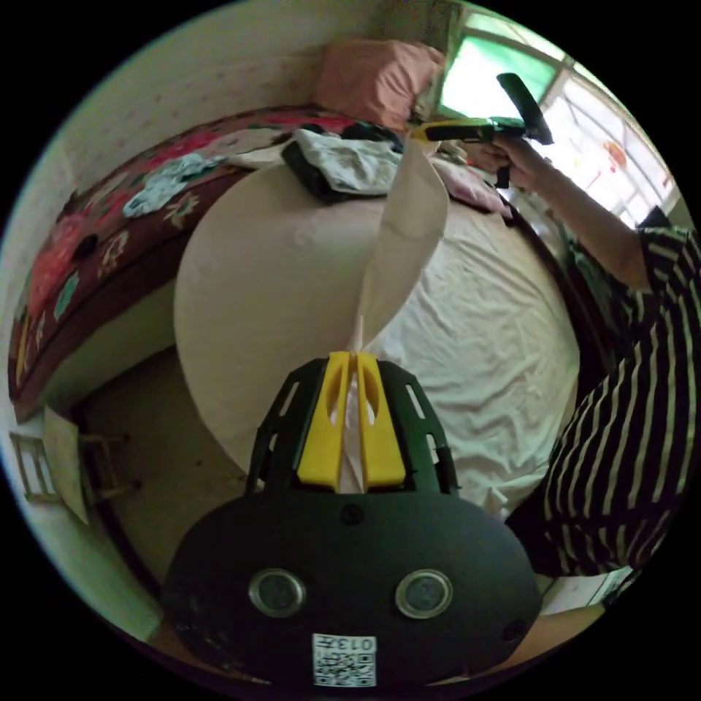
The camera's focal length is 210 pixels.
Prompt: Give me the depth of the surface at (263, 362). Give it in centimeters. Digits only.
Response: 22.3

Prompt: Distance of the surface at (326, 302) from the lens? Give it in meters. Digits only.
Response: 0.261

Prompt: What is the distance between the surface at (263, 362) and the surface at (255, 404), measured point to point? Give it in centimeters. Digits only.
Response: 4.9

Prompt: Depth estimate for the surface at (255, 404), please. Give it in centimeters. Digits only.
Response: 20.7

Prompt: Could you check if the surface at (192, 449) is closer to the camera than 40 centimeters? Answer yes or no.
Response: No.

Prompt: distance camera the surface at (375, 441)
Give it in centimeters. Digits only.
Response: 7.2

